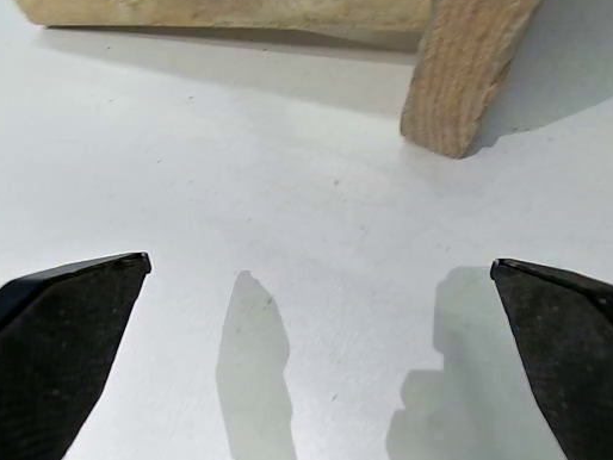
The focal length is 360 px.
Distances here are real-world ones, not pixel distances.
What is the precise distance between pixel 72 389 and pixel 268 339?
0.06 meters

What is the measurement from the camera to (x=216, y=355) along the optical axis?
4.92 inches

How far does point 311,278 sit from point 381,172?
5.0 cm

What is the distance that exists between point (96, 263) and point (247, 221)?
66 mm

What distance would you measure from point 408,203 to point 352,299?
0.139 ft

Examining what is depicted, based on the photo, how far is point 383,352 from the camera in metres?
0.12

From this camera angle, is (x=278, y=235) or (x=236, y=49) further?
(x=236, y=49)

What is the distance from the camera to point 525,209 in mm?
125

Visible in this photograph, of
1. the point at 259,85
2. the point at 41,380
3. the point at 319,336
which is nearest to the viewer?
the point at 41,380

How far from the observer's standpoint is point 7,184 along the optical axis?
0.17m

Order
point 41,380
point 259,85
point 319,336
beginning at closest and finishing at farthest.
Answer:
1. point 41,380
2. point 319,336
3. point 259,85

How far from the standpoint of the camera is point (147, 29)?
0.20m

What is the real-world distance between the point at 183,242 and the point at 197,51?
102mm

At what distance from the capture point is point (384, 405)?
109mm

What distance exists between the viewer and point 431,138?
135 mm

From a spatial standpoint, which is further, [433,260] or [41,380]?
[433,260]

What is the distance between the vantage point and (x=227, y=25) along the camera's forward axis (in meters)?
0.16

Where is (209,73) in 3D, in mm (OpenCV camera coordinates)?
(-46, -74, 179)

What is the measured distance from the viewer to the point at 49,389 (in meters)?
0.07

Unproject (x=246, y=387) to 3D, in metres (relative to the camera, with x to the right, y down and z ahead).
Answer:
(-0.020, 0.052, 0.119)

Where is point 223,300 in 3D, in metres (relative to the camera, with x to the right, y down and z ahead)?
(-0.030, 0.026, 0.132)

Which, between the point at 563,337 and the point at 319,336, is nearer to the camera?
the point at 563,337
